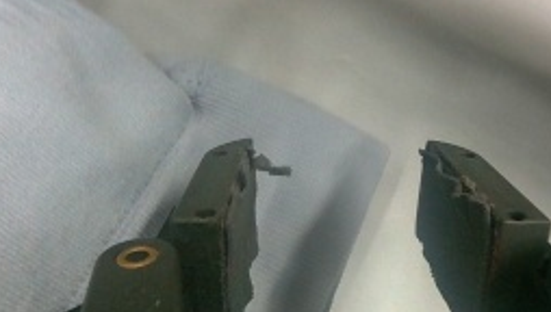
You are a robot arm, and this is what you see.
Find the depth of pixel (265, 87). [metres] Around 0.17 metres.
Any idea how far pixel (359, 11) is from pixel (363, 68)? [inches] Estimated: 1 inch.
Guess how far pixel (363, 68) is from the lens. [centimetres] That's 18 centimetres.
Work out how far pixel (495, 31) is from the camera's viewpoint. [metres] It's 0.20 metres away.
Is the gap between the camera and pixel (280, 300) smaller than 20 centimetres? yes
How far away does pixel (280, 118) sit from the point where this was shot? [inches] Somewhere near 7 inches.
